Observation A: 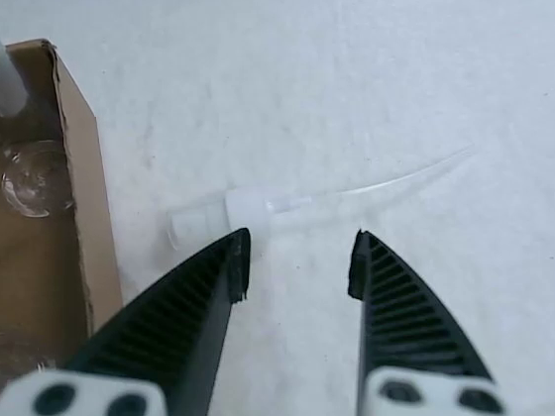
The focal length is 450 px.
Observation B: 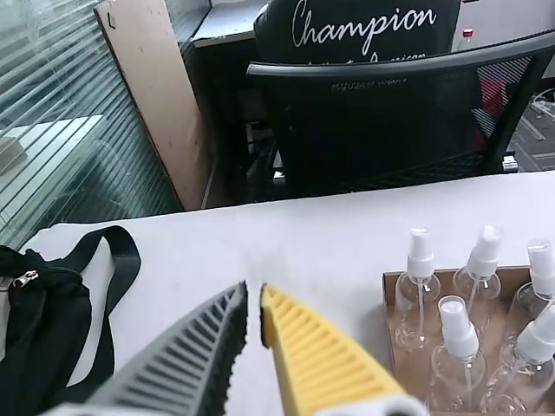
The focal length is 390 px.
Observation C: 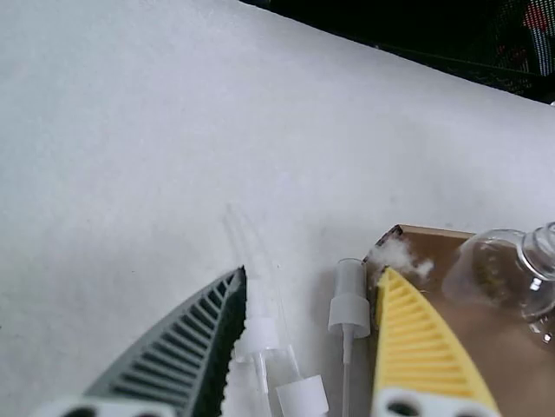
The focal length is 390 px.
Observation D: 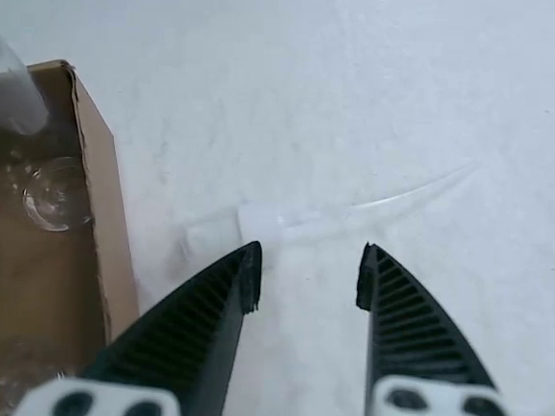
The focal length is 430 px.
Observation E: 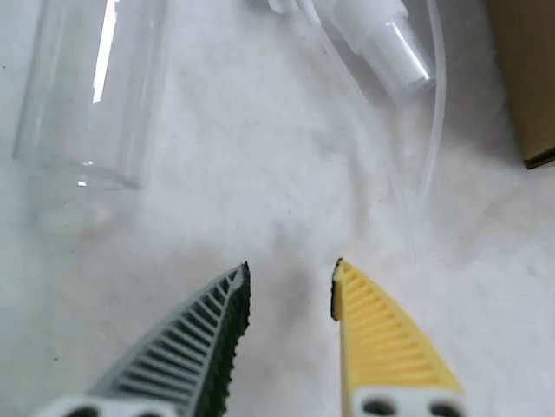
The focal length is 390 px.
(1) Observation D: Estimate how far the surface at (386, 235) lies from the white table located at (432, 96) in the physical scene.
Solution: 0.095 m.
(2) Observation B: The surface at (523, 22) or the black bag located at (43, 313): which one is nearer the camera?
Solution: The black bag located at (43, 313).
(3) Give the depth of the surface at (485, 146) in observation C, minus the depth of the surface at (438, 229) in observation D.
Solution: 0.124 m.
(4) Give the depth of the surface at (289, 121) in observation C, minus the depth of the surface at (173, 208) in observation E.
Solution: 0.142 m.
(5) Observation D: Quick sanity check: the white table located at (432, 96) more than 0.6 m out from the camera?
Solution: No.
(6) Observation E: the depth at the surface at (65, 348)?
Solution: 0.154 m.
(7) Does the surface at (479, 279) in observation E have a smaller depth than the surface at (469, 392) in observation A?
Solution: No.
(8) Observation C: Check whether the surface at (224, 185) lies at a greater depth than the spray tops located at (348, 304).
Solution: Yes.
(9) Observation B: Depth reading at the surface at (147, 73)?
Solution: 1.188 m.
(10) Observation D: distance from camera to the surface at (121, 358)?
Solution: 0.087 m.
